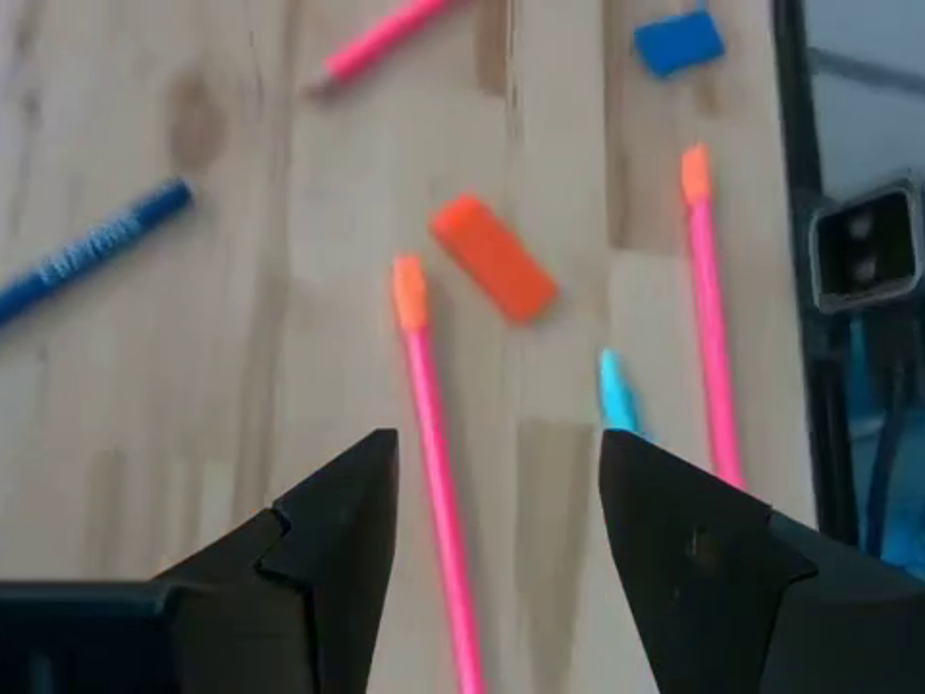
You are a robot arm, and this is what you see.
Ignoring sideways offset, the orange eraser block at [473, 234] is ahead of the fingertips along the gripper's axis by 13.1cm.
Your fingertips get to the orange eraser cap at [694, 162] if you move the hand 9.3cm right, 4.1cm up and 18.4cm forward.
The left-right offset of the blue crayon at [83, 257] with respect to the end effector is 12.3cm left.
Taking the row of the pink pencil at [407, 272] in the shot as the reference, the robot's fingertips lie below it.
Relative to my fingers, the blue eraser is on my right.
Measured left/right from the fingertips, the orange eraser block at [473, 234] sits 0.3cm left.
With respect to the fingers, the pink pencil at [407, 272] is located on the left.
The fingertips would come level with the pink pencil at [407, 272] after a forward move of 11.7cm.
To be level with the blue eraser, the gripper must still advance 20.9cm.
